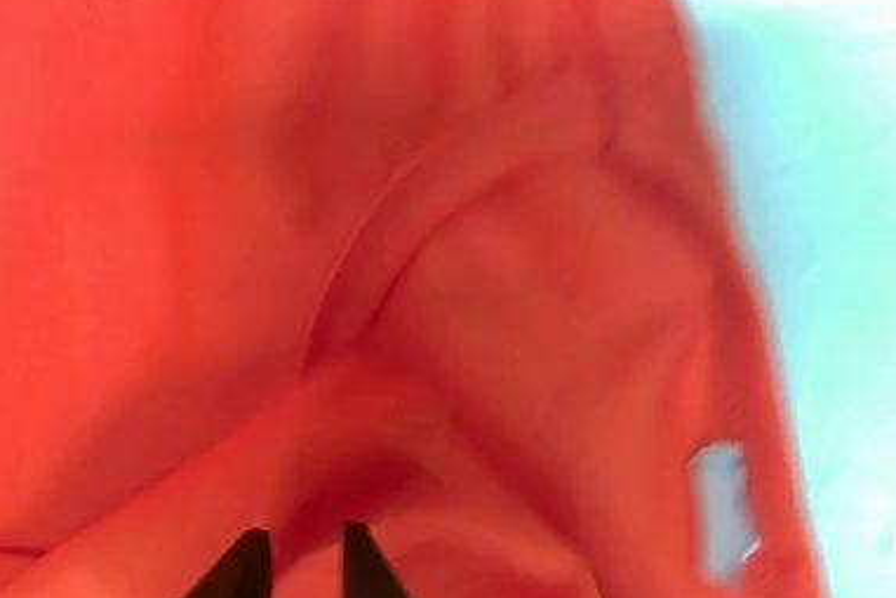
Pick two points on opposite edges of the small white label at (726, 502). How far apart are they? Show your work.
Real size ≈ 3.1 cm
Endpoints: (722, 443), (732, 586)
Size in pixels = √((732 - 722)² + (586 - 443)²) = 143 px
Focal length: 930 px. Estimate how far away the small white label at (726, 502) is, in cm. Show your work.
Depth = focal length · real size / size in pixels = 930 · 3.1 / 143 = 20.2 cm
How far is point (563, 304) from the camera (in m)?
0.186
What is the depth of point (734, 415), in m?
0.185
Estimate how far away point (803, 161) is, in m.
0.168
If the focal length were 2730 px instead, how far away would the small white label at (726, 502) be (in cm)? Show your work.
Depth = focal length · real size / size in pixels = 2730 · 3.1 / 143 = 59.2 cm
